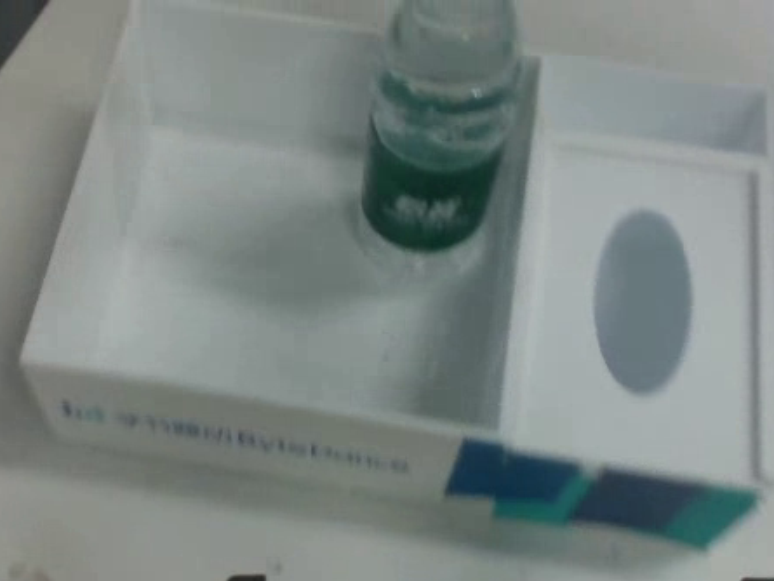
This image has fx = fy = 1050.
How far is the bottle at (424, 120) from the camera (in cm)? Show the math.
Actual span ≈ 6.0 cm
Edges: (369, 113), (511, 131)
Apparent span = √((511 - 369)² + (131 - 113)²) = 143 px
Depth = focal length · actual span / apparent span = 1050 · 6.0 / 143 = 44.1 cm
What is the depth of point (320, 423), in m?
0.42
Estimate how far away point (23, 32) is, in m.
0.58
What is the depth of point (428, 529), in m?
0.46
